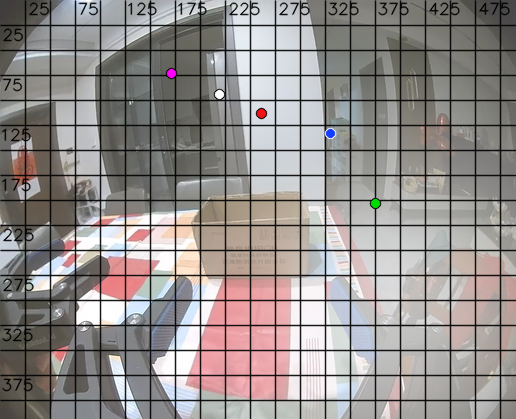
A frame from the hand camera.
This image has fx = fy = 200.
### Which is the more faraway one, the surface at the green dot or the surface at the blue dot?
the surface at the blue dot

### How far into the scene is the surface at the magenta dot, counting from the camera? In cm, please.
approximately 283 centimetres

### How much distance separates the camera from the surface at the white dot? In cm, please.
approximately 142 centimetres

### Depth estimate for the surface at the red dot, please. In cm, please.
approximately 131 centimetres

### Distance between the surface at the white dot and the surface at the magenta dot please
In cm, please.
approximately 273 centimetres

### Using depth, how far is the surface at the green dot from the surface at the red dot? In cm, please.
approximately 212 centimetres

